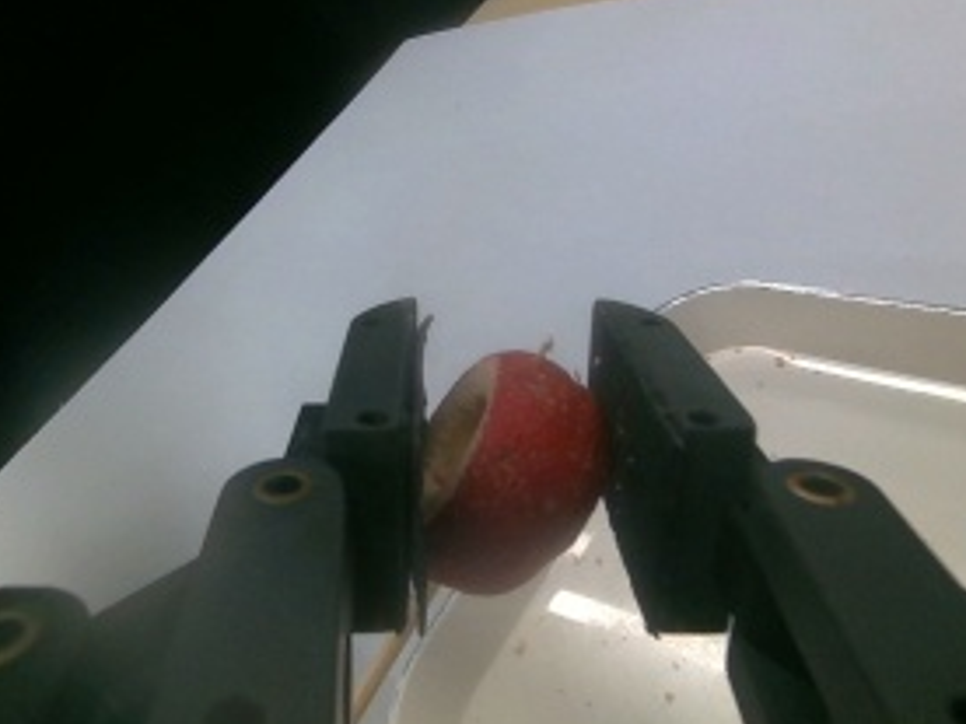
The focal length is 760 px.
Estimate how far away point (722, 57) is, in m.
0.31
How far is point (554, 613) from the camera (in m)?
0.18
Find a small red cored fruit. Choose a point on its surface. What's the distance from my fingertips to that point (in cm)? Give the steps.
Where the fingertips would meet: at (496, 365), depth ≈ 11.2 cm
Small red cored fruit: at (512, 459), depth ≈ 8.6 cm
Ahead = object depth - fingertip depth = 8.6 - 11.2 = -2.6 cm
Right of the fingertips ≈ 0.0 cm
Down from the fingertips ≈ 0.9 cm
Total distance = √(ahead² + right² + down²) = √((-2.6)² + 0.0² + 0.9²) = 2.8 cm
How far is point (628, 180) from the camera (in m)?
0.29
